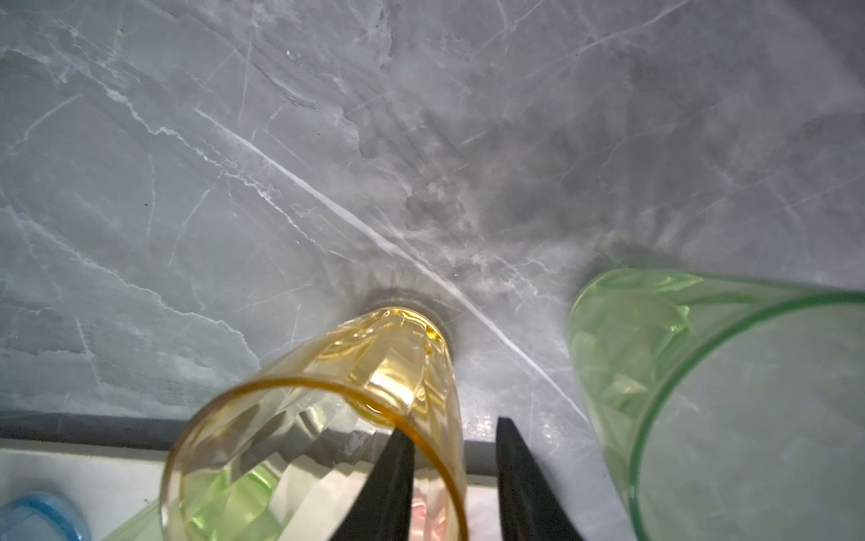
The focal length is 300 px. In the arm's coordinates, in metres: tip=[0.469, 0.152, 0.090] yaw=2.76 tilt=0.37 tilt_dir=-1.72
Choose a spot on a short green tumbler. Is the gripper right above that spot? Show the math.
Short green tumbler: pixel (671, 370)
Where the gripper would land: (448, 434)
Offset right in the picture ≈ 0.052 m
Offset up in the picture ≈ 0.029 m
Picture right, in the arm's axes = (cos(yaw), sin(yaw)) = (cos(2.76), sin(2.76)) = (-0.928, 0.372)
Picture up, in the arm's axes = (-sin(yaw), cos(yaw)) = (-0.372, -0.928)
Move = offset right × picture right + offset up × picture up = 0.052 × (-0.928, 0.372) + 0.029 × (-0.372, -0.928) = (-0.059, -0.008) m
Target = tip + move = (0.469, 0.152) + (-0.059, -0.008) = (0.410, 0.144) m
Distance to move = √((-0.059)² + (-0.008)²) = 0.060 m
Lined up (within 0.02 m)? 0.060 ≥ 0.02, so no
